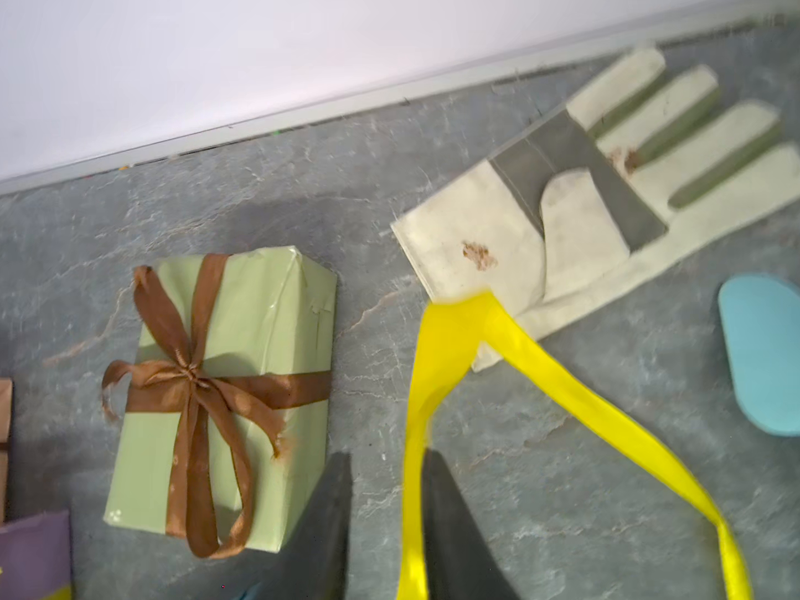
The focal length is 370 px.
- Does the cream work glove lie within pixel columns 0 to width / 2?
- No.
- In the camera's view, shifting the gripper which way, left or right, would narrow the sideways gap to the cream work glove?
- Right.
